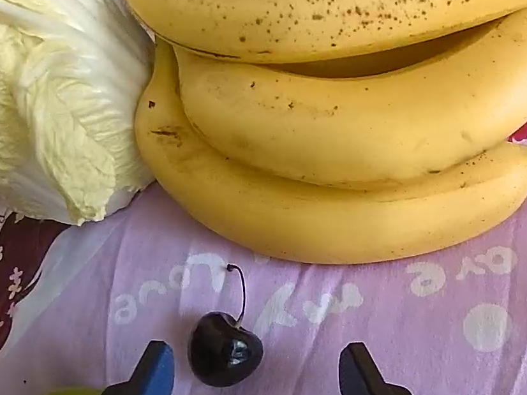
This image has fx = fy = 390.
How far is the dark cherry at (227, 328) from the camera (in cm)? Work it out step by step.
Physical size ≈ 2.4 cm
Endpoints: (204, 316), (262, 346)
Size in the image = √((262 - 204)² + (346 - 316)²) = 65 px
Distance = focal length · physical size / size in the image = 390 · 2.4 / 65 = 14.4 cm
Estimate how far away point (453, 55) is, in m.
0.108
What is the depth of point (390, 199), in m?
0.135
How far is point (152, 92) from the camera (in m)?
0.146
